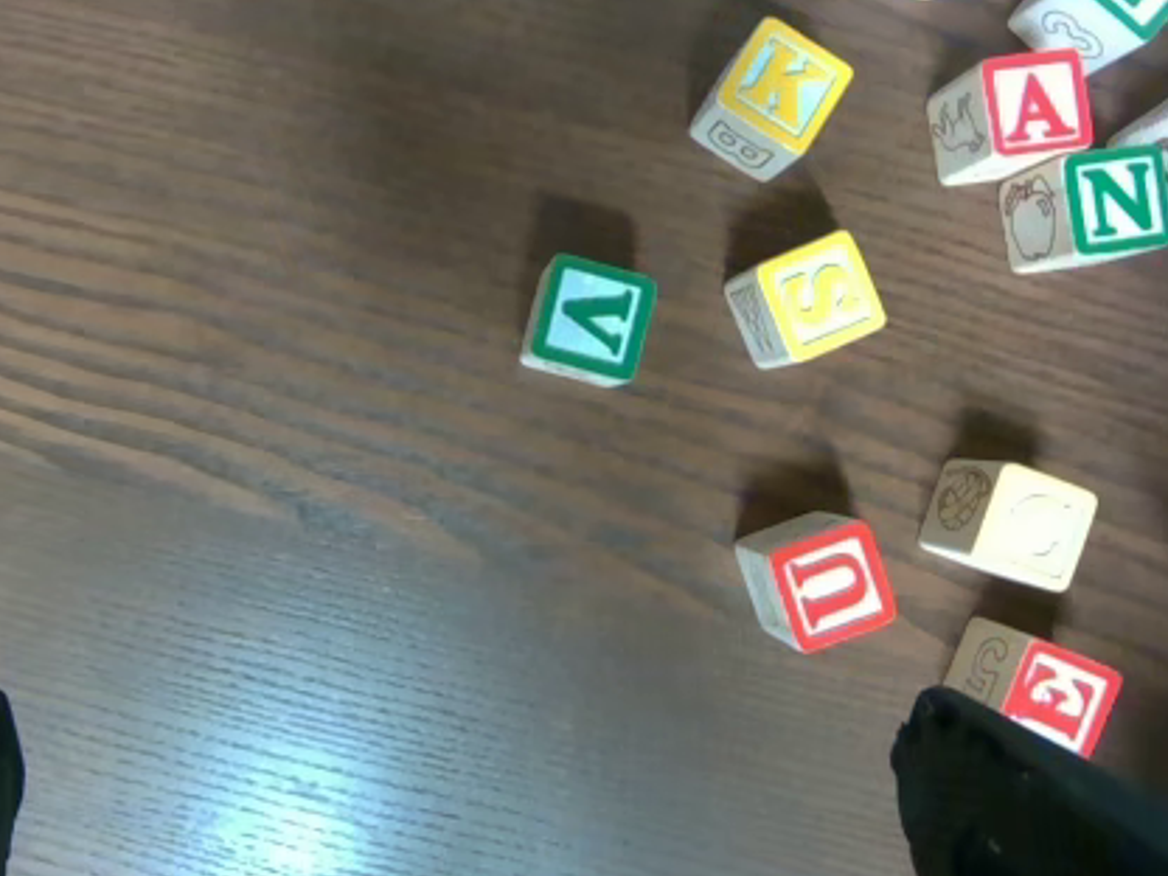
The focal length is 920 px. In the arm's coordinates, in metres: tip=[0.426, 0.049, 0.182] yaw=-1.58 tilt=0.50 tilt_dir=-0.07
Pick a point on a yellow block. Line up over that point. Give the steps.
Yellow block: at (784, 85)
Spot straight below the gripper: (425, 557)
Offset right in the image: about 0.101 m
Offset up in the image: about 0.139 m
Image right, in the arm's axes = (cos(yaw), sin(yaw)) = (cos(-1.58), sin(-1.58)) = (-0.009, -1.000)
Image up, in the arm's axes = (-sin(yaw), cos(yaw)) = (1.000, -0.009)
Move = offset right * image right + offset up * image up = 0.101 * (-0.009, -1.000) + 0.139 * (1.000, -0.009) = (0.138, -0.102) m
Goal = tip + move = (0.426, 0.049) + (0.138, -0.102) = (0.564, -0.053) m
Length of the move = sqrt(0.138^2 + (-0.102)^2) = 0.172 m
Already lined up (within 0.02 m)? 0.172 >= 0.02, so no
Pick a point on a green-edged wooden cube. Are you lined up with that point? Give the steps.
Green-edged wooden cube: at (596, 301)
Spot straight below the gripper: (425, 557)
Offset right in the image: about 0.047 m
Offset up in the image: about 0.075 m
Image right, in the arm's axes = (cos(yaw), sin(yaw)) = (cos(-1.58), sin(-1.58)) = (-0.009, -1.000)
Image up, in the arm's axes = (-sin(yaw), cos(yaw)) = (1.000, -0.009)
Move = offset right * image right + offset up * image up = 0.047 * (-0.009, -1.000) + 0.075 * (1.000, -0.009) = (0.075, -0.048) m
Goal = tip + move = (0.426, 0.049) + (0.075, -0.048) = (0.501, 0.001) m
Length of the move = sqrt(0.075^2 + (-0.048)^2) = 0.089 m
Lined up (within 0.02 m)? 0.089 >= 0.02, so no
